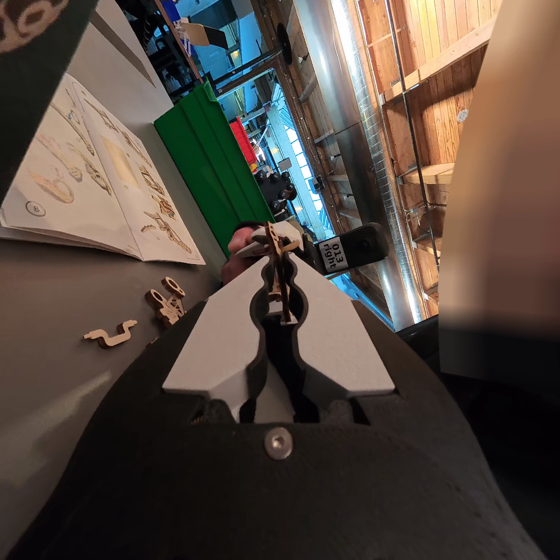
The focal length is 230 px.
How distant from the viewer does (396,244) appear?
4287 mm

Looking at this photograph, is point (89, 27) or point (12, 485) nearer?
point (12, 485)

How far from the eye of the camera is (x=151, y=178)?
24.0cm

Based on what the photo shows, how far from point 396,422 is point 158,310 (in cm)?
13.9

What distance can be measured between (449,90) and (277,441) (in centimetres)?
428.8

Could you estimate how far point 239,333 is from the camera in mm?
80

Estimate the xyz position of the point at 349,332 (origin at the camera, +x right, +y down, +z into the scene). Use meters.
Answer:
(0.024, 0.018, 0.080)

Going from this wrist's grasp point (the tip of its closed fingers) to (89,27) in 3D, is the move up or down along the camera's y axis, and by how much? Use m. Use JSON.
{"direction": "up", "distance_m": 0.288}

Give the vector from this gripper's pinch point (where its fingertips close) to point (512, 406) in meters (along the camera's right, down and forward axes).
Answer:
(0.223, 0.138, 0.075)

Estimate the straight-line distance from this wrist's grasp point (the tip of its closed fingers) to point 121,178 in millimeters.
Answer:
146

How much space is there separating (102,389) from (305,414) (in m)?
0.318

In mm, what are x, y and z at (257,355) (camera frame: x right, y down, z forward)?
(-7, 23, 72)

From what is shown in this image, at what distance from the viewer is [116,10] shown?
465mm

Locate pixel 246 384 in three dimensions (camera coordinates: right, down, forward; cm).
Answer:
(-1.0, 3.1, 7.0)

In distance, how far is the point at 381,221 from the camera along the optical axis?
176.99 inches

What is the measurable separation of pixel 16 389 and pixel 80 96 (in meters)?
0.224

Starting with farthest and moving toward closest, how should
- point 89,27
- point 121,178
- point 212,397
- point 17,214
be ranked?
point 89,27
point 121,178
point 17,214
point 212,397

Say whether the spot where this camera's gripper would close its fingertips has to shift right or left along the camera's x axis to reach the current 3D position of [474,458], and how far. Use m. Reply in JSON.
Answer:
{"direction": "right", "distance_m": 0.042}

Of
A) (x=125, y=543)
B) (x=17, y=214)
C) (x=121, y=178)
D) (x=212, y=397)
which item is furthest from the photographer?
(x=121, y=178)

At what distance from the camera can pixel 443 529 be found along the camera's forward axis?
0.127 ft

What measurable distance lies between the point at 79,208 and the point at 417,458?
0.165 m

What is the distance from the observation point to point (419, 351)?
33.9cm

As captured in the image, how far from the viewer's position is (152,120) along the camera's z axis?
35.9 cm

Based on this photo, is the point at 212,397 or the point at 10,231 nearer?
the point at 212,397

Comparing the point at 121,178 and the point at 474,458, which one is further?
the point at 121,178

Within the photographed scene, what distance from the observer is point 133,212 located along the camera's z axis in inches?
7.14

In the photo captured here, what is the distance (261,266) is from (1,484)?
0.347 ft
